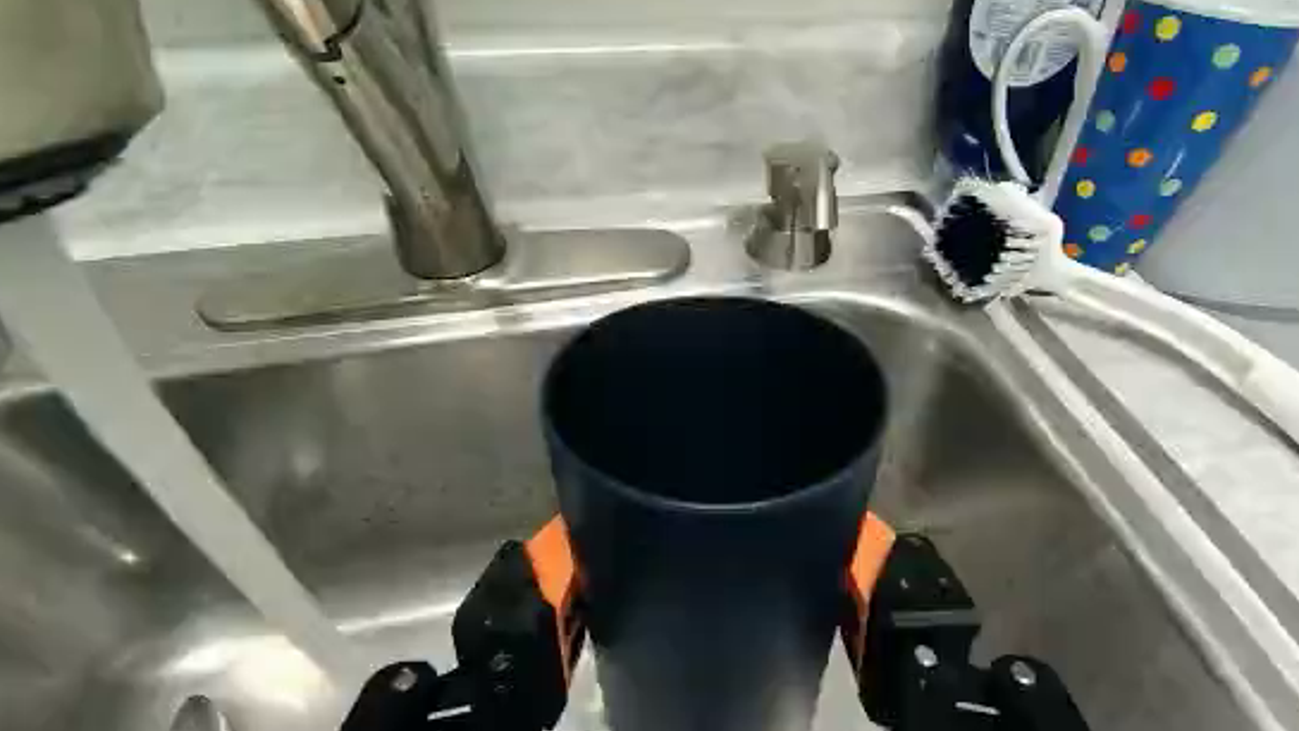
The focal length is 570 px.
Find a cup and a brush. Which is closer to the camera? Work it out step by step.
Cup: pixel (1187, 51), depth ≈ 24.9 cm
Brush: pixel (996, 244), depth ≈ 29.7 cm
Compare the depths: 24.9 < 29.7
Answer: cup
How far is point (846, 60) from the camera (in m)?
0.367
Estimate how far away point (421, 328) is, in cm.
29.7
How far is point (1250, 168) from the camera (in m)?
0.290
